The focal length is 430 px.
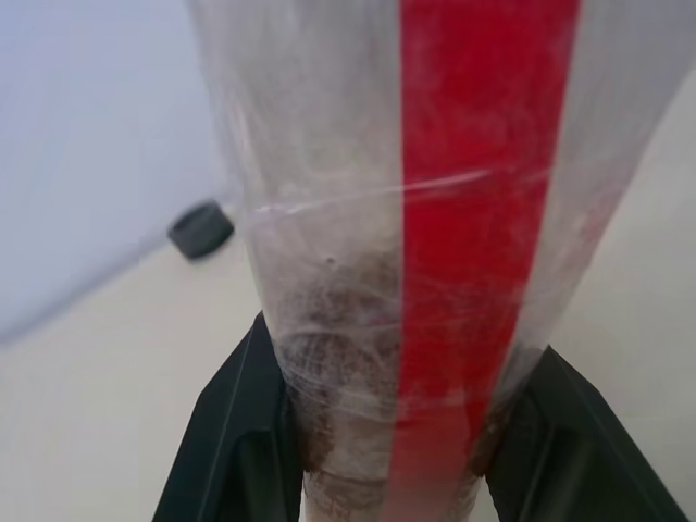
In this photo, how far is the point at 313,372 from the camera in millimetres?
59

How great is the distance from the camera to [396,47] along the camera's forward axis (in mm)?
63

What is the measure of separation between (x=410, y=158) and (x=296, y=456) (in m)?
0.048

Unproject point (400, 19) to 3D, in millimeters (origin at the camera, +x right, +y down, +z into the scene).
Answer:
(7, -36, 63)

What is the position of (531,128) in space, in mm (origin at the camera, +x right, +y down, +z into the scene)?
(26, -19, 62)

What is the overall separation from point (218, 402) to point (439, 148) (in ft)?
0.158

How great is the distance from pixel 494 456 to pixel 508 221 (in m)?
0.037

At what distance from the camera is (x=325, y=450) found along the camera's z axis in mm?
65

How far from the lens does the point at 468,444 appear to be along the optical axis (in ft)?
0.205

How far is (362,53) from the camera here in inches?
2.68

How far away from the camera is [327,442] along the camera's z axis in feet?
0.210

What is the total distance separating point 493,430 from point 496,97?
48 mm

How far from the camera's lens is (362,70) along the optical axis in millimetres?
68

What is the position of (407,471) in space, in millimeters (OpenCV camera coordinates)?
(9, 31, 64)

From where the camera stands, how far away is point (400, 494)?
66mm

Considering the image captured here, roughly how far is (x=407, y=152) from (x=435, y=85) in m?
0.010

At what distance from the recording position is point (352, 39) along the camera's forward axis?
69 mm
